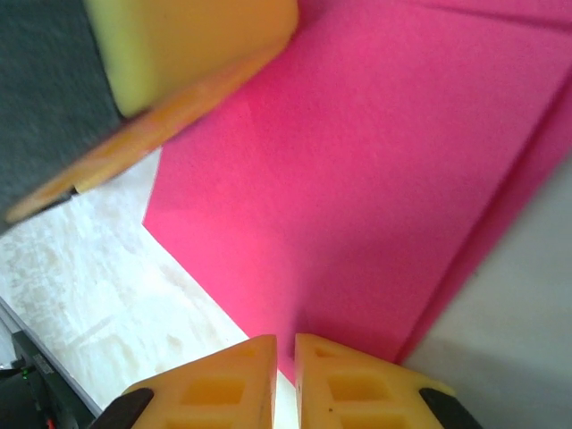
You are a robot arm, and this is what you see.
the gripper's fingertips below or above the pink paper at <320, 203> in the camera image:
below
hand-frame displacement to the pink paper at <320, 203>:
right by 1 cm, then up by 4 cm, then forward by 0 cm
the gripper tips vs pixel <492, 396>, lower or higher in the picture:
higher
